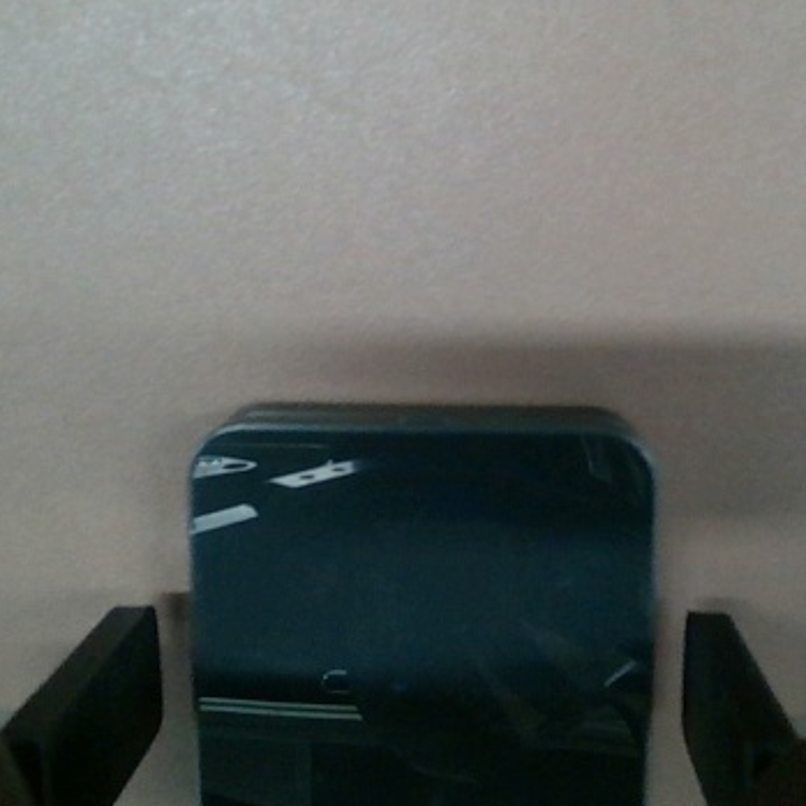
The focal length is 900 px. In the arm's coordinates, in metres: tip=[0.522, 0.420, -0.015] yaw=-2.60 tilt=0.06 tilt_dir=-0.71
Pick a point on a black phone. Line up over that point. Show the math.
Black phone: at (421, 643)
Going straight down, the gripper lands at: (429, 633)
Offset right in the image ≈ 0.000 m
Offset up in the image ≈ 0.008 m
Image right, in the arm's axes = (cos(yaw), sin(yaw)) = (cos(-2.60), sin(-2.60)) = (-0.857, -0.516)
Image up, in the arm's axes = (-sin(yaw), cos(yaw)) = (0.516, -0.857)
Move = offset right × image right + offset up × image up = 0.000 × (-0.857, -0.516) + 0.008 × (0.516, -0.857) = (0.004, -0.007) m
New position = tip + move = (0.522, 0.420) + (0.004, -0.007) = (0.526, 0.413) m
Length of the move = √(0.004² + (-0.007)²) = 0.008 m
Lined up before the move (within 0.02 m)? 0.008 < 0.02, so yes
